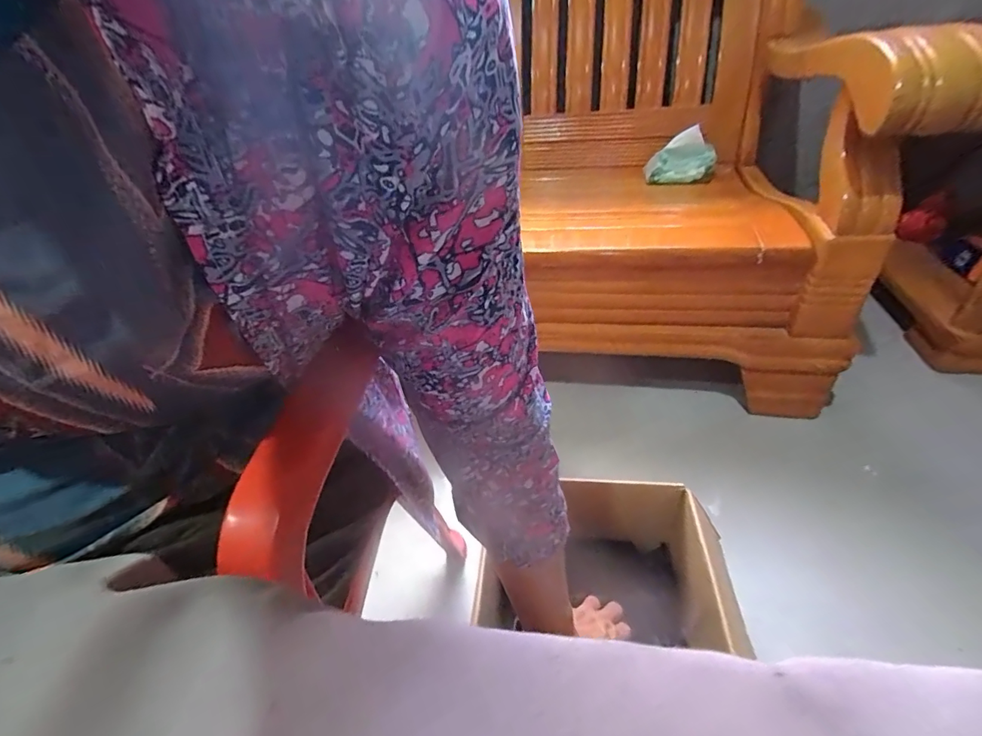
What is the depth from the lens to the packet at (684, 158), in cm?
97.9
